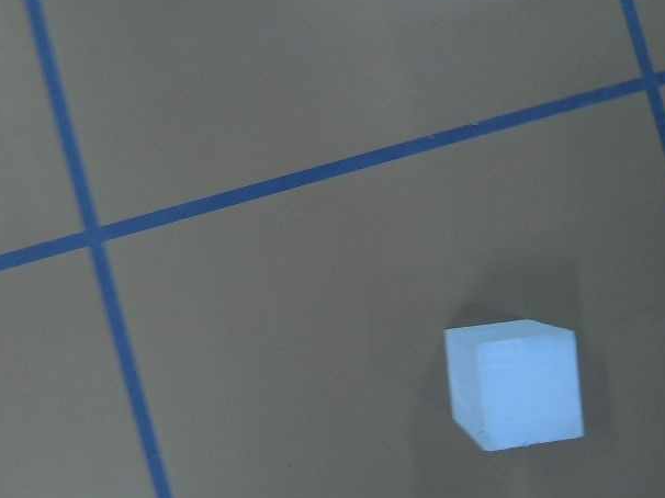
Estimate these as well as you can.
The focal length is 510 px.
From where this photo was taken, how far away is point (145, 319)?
339 millimetres.
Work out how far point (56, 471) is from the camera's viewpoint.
334 millimetres.
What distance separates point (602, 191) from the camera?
366 millimetres.
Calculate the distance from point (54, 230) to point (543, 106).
347 millimetres.
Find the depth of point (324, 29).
351 millimetres.
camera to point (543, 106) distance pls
363 millimetres.
